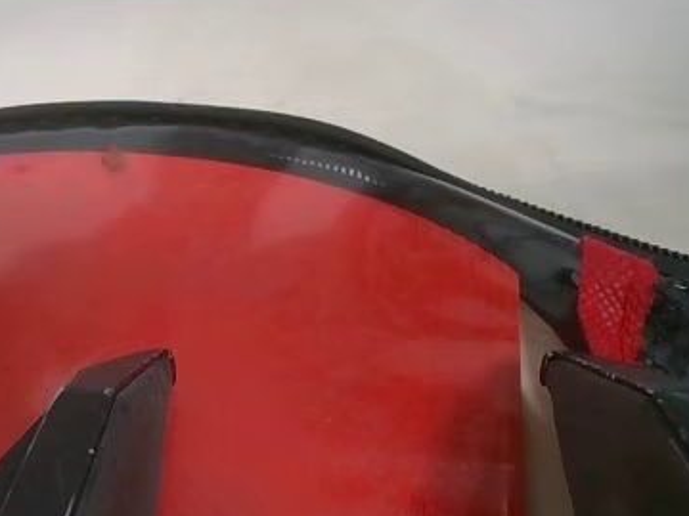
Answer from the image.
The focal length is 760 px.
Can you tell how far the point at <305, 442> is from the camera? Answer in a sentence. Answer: Its depth is about 4.1 inches.
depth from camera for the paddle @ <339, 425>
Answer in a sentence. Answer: It's 4.2 inches away.
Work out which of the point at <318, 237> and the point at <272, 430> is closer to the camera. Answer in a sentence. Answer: The closer one is the point at <272, 430>.
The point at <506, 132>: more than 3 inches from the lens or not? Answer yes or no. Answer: yes
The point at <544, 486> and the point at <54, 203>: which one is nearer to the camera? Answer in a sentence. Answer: That's the point at <544, 486>.
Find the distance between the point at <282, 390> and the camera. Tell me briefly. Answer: 4.3 inches or so.
